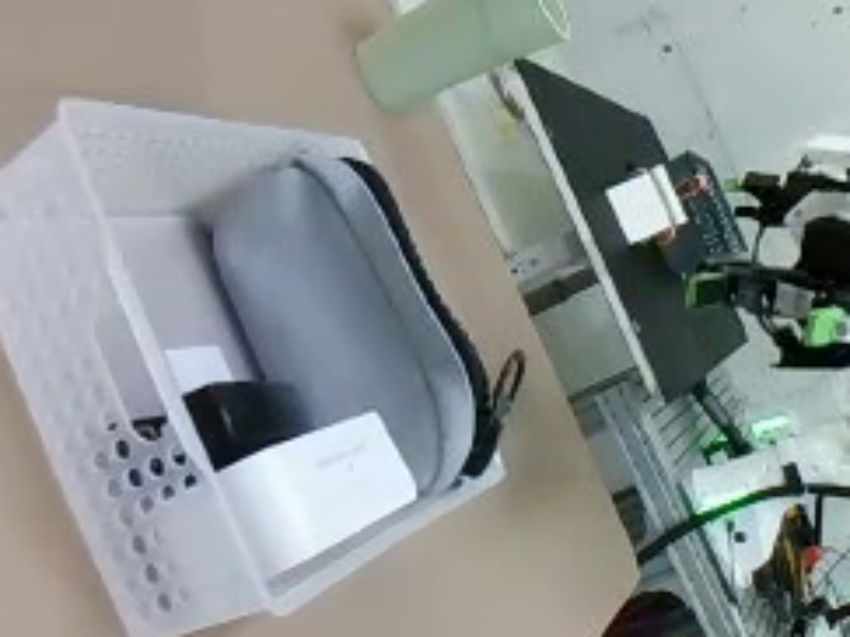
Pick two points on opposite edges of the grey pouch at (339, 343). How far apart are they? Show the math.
Physical size ≈ 9.1 cm
Edge pixels: (287, 384), (425, 277)
Apparent size = √((425 - 287)² + (384 - 277)²) = 175 px
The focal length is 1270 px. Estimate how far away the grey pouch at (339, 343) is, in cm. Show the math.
Distance from the camera = focal length × physical size / apparent size = 1270 × 9.1 / 175 = 66.0 cm
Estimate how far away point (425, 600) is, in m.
0.740
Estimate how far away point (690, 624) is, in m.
2.305
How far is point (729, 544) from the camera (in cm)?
240.2
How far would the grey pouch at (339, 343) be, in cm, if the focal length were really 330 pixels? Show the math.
Distance from the camera = focal length × physical size / apparent size = 330 × 9.1 / 175 = 17.2 cm
